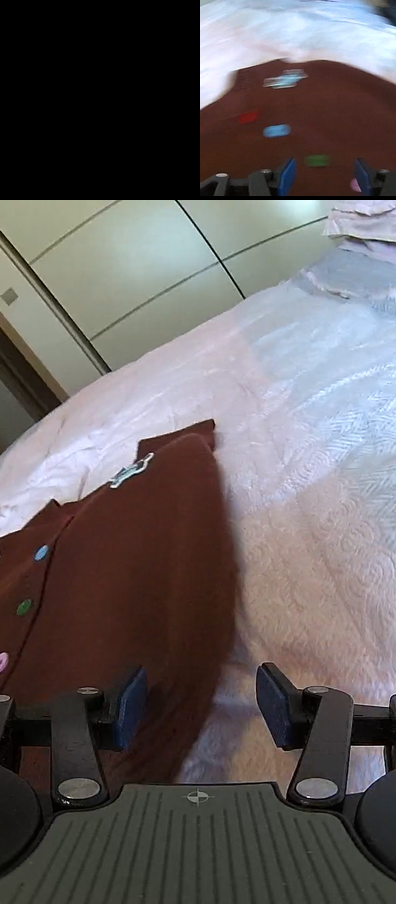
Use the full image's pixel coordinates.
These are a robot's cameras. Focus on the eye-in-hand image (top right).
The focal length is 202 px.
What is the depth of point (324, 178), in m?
0.22
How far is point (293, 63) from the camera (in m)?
0.41
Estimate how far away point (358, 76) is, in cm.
35.5
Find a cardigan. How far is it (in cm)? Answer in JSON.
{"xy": [329, 116], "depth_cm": 29.4}
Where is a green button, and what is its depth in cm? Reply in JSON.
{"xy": [317, 160], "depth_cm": 24.1}
